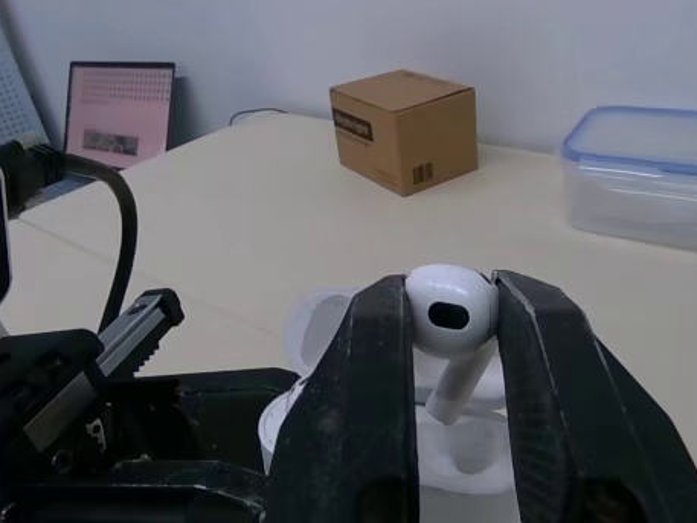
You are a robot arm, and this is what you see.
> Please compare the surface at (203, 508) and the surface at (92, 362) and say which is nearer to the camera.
surface at (203, 508)
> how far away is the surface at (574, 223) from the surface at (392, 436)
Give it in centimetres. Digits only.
53.5
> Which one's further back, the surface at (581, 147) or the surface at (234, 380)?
surface at (581, 147)
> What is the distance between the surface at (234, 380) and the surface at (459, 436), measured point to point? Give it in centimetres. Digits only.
6.5
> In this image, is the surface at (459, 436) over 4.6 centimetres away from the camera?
yes
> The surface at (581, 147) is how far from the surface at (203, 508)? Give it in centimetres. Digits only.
54.2
